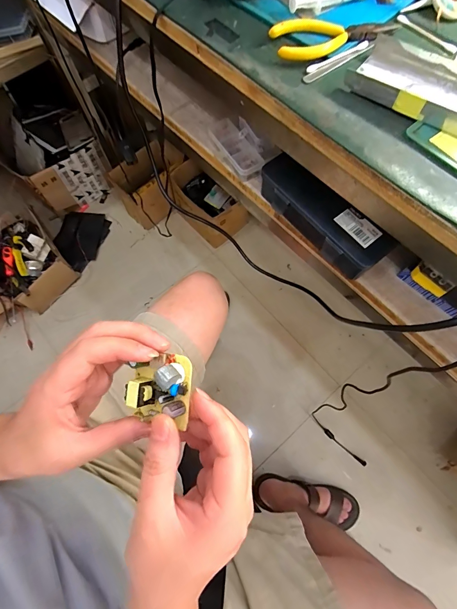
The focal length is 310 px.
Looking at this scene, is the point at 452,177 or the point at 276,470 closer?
the point at 452,177

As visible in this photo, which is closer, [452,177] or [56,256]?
[452,177]

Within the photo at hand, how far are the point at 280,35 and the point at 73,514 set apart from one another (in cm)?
50.0

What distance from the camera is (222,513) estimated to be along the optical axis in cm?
17.8

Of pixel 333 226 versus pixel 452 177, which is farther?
pixel 333 226

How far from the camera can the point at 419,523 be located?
82.8 centimetres

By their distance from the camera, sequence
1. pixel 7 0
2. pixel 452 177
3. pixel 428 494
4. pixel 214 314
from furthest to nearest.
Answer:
pixel 428 494
pixel 7 0
pixel 214 314
pixel 452 177

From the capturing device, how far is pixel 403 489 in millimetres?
861

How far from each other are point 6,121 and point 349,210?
131.2 centimetres

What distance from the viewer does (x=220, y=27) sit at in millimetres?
323

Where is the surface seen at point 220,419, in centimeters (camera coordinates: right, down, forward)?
(-0.5, 7.2, 19.4)

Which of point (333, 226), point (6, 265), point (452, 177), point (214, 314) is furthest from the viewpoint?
point (6, 265)

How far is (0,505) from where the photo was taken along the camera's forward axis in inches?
10.48

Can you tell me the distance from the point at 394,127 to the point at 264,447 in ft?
2.763

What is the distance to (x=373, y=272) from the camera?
0.387 metres

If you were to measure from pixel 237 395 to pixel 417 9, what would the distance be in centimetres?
86.9

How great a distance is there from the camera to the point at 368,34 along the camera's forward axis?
304 mm

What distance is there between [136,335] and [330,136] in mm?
235

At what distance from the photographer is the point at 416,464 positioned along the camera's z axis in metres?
0.871

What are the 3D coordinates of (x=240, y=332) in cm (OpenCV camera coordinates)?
(3.7, 9.0, 98.3)

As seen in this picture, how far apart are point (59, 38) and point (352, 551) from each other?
1.057 meters

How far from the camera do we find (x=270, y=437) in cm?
90.0

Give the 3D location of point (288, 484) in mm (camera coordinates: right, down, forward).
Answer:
(151, 454, 779)
